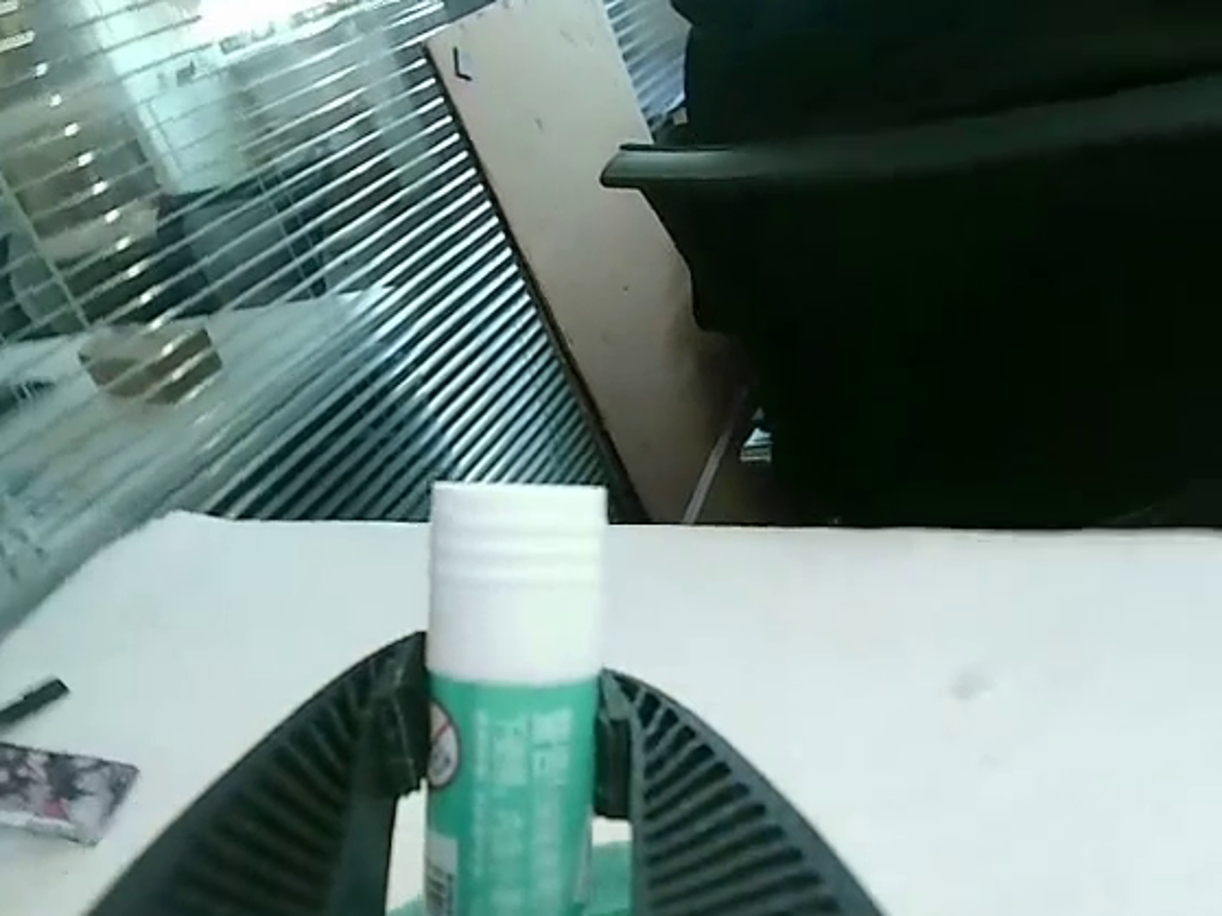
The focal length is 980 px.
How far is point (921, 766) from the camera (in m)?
0.336
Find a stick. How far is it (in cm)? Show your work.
Pixel: (512, 722)
Edges: (428, 765), (592, 769)
Size in pixels = √((592 - 428)² + (769 - 765)²) = 164 px
True size ≈ 2.1 cm
Distance from the camera = focal length · true size / size in pixels = 980 · 2.1 / 164 = 12.5 cm
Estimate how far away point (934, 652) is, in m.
0.369
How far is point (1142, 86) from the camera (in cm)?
44.5
